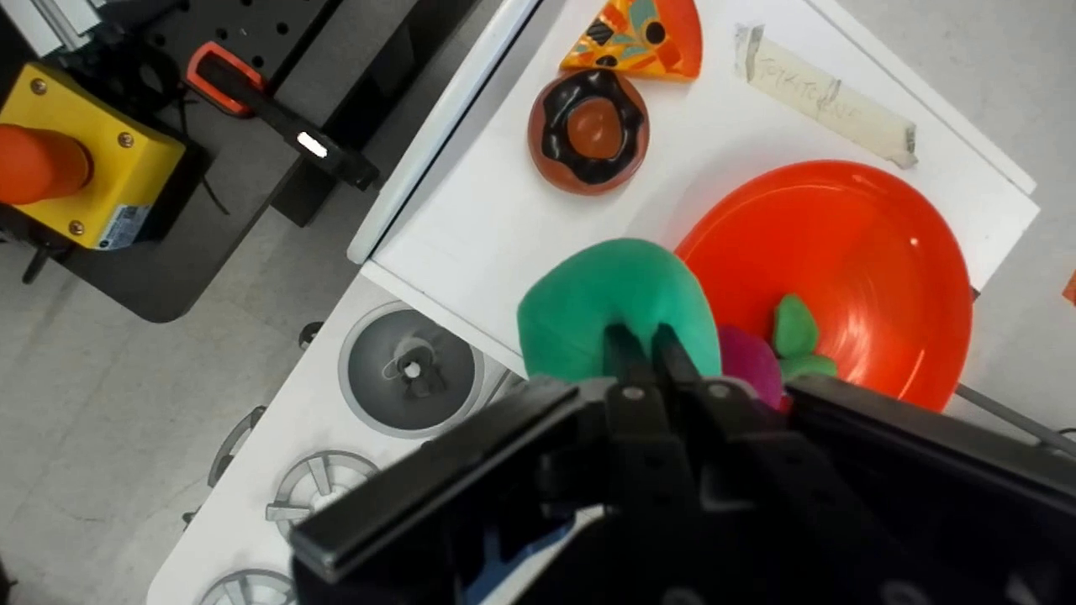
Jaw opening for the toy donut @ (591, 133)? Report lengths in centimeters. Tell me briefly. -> The breadth of the toy donut @ (591, 133) is about 5.8 cm.
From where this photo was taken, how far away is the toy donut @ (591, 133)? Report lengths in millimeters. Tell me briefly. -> The toy donut @ (591, 133) sits 292 mm from the camera.
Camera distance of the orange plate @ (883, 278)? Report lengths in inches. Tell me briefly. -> The estimated depth of the orange plate @ (883, 278) from the camera is 13.7 in.
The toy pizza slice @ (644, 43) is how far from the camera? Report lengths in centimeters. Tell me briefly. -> The distance from the camera to the toy pizza slice @ (644, 43) is 29.5 cm.
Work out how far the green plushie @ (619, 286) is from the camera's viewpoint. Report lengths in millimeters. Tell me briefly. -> The distance from the camera to the green plushie @ (619, 286) is 174 mm.
